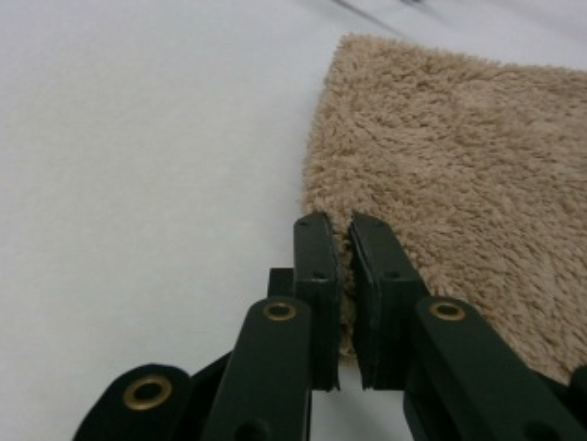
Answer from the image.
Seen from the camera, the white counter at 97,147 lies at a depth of 17.8 centimeters.
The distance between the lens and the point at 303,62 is 19.2 centimeters.
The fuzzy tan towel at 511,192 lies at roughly 13.2 centimeters from the camera.
